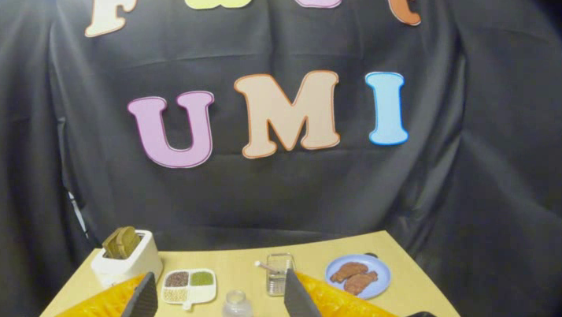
In terms of distance from the camera, by what margin does point (396, 165) exceed the blue plate @ (358, 275)? Roughly is fine. Write numbers in words. Thirty-three centimetres
What's the camera's distance to the toaster? Roughly is fine. Write numbers in words. Fifty-one centimetres
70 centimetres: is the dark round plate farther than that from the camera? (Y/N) No dark round plate visible
Need depth of the snack tray @ (188, 285) from the camera. Roughly is fine. Write numbers in words. Fifty-nine centimetres
Which one is more in the foreground, point (237, 102) or point (434, 188)? Point (237, 102)
